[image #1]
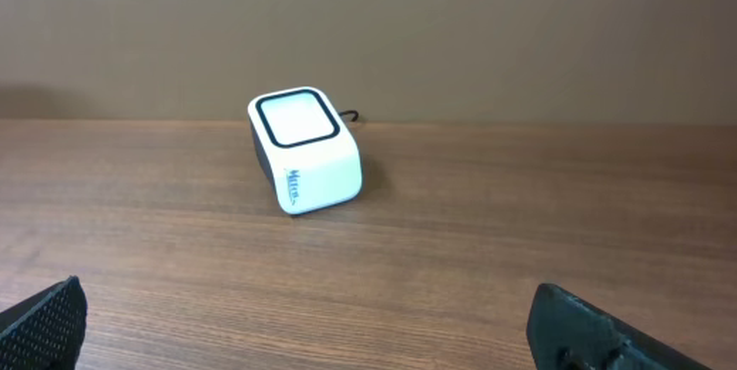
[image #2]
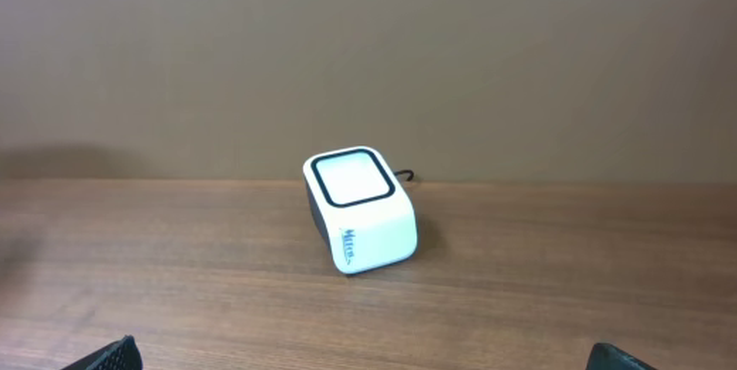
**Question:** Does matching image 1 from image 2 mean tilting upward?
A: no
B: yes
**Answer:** A: no

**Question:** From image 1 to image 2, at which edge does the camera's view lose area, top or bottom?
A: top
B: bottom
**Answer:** B: bottom

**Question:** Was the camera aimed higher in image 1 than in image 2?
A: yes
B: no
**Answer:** B: no

